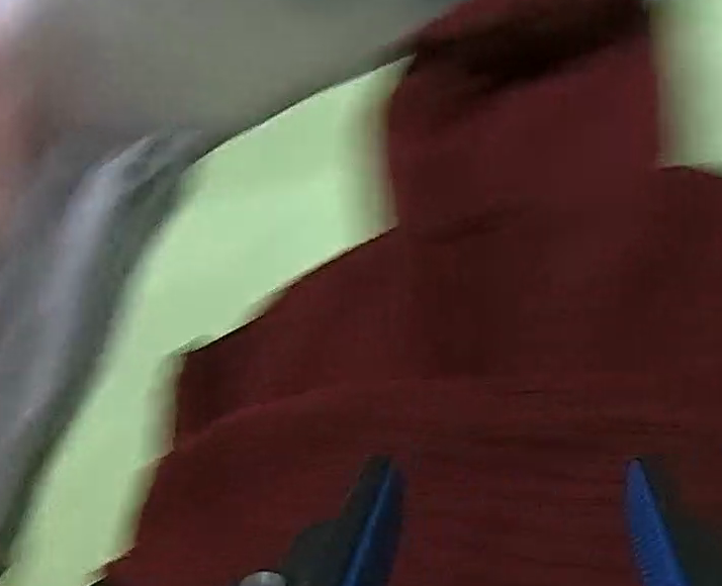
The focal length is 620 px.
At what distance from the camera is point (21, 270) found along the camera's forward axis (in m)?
0.69

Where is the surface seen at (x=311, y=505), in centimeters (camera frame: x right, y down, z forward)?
(-2.2, 8.3, 23.5)

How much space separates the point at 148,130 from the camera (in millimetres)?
659

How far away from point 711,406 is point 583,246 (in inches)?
3.89

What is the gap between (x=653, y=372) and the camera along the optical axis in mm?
190

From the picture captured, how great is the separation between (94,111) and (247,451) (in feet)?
1.84

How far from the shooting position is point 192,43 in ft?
1.80

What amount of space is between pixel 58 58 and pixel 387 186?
1.702 feet

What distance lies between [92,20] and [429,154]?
450 millimetres

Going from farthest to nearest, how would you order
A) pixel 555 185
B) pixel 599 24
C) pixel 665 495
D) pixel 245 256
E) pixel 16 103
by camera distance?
pixel 16 103
pixel 245 256
pixel 599 24
pixel 555 185
pixel 665 495

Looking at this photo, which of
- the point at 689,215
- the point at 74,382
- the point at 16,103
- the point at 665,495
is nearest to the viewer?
the point at 665,495

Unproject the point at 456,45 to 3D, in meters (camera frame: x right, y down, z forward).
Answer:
(0.055, -0.159, 0.373)

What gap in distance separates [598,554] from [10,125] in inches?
32.52

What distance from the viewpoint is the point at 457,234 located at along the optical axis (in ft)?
0.98

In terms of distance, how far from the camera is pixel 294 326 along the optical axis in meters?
0.34

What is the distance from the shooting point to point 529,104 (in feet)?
1.08

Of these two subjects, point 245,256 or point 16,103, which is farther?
point 16,103

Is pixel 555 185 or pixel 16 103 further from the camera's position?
pixel 16 103

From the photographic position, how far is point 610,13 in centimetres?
32.9

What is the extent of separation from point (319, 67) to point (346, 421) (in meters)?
0.38

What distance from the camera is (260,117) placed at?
0.59 m

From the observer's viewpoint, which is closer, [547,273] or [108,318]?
[547,273]

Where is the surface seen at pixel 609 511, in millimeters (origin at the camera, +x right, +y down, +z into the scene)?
(72, 66, 166)
